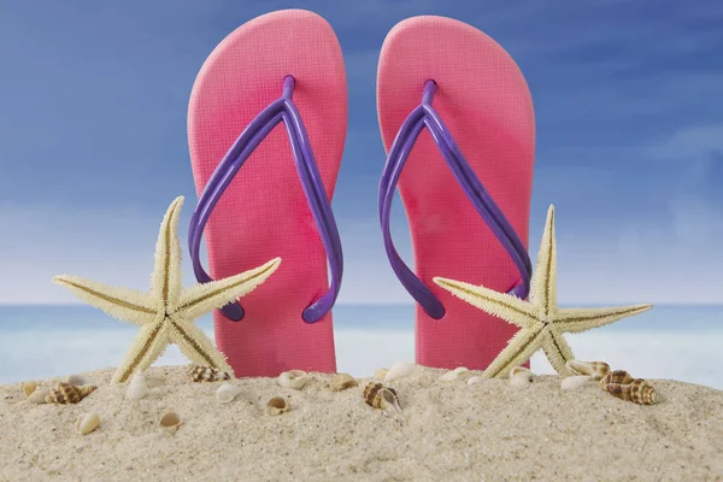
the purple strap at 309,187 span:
5.7 inches.
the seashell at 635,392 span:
1.2 inches.
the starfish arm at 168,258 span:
2.4 inches.
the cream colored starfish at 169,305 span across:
4.9 inches.
